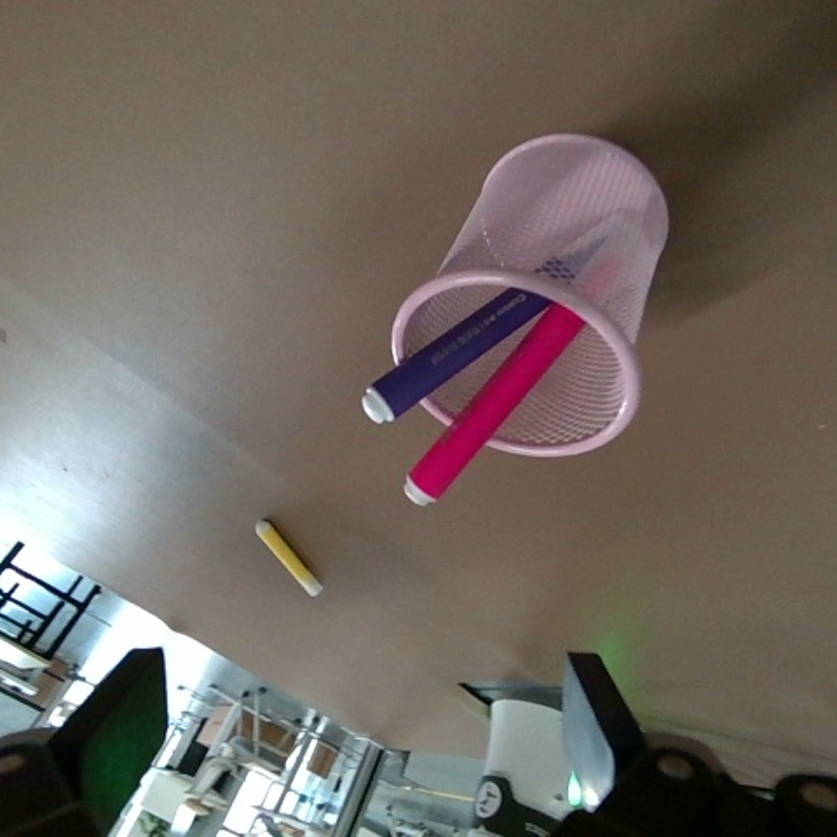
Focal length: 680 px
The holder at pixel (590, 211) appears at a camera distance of 248mm.
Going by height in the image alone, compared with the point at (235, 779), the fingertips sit higher.
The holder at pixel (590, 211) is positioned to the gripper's right.
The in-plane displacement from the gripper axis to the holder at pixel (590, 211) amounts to 75mm to the right and 126mm up.
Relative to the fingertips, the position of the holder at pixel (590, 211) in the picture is higher.
